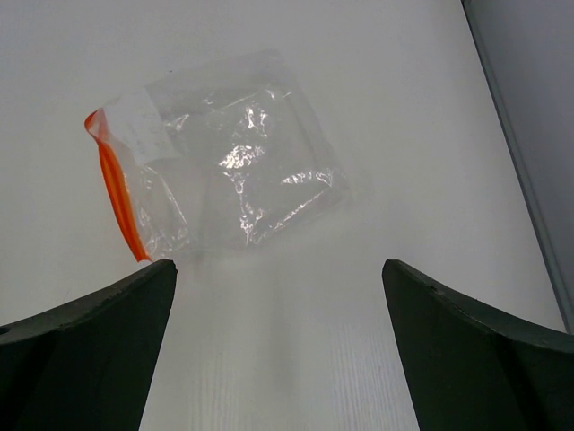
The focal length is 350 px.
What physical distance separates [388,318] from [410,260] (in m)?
0.070

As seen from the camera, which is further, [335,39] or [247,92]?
[335,39]

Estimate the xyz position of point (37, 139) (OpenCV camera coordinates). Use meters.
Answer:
(-0.329, -0.104, 0.457)

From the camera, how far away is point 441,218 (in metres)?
0.415

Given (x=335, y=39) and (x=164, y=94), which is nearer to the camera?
(x=164, y=94)

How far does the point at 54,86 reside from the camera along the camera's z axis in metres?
0.490

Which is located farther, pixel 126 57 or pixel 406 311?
pixel 126 57

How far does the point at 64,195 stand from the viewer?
427mm

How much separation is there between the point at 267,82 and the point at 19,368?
1.581 ft

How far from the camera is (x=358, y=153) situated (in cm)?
44.8

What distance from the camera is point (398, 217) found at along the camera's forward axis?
415 millimetres

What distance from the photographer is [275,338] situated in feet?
1.200

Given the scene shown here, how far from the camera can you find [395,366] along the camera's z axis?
356 mm

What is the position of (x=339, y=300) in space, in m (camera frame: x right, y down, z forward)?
(0.057, 0.088, 0.380)

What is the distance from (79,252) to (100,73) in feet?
0.880

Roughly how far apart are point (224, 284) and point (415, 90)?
0.367 meters

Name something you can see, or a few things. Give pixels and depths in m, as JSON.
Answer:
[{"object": "orange-red zip strip", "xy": [118, 195], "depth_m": 0.337}]

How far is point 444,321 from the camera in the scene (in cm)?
9.4
